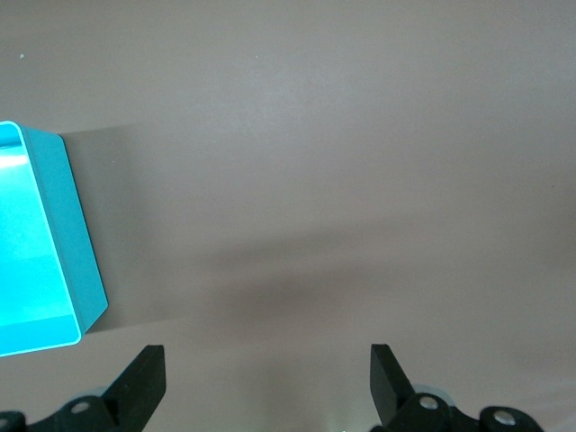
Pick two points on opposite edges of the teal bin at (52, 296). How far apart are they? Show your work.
Actual size ≈ 32.2 cm
Opposite edges: (53, 134), (53, 346)
Size in pixels = 346 - 134 = 212 px
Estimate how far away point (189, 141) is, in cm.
56.2
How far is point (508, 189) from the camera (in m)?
0.59
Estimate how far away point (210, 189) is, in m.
0.58
